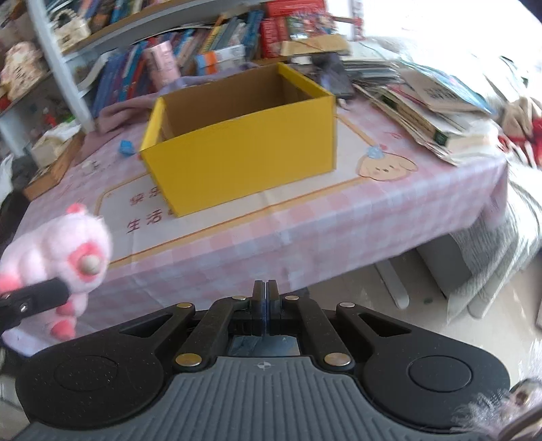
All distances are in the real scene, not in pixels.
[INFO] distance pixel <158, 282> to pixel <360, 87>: 58.7 cm
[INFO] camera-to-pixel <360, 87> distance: 50.9 cm
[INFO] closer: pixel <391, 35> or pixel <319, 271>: pixel <319, 271>
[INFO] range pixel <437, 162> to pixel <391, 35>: 101.7 cm
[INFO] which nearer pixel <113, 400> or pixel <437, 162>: pixel <113, 400>
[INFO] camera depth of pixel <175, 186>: 30.7 cm
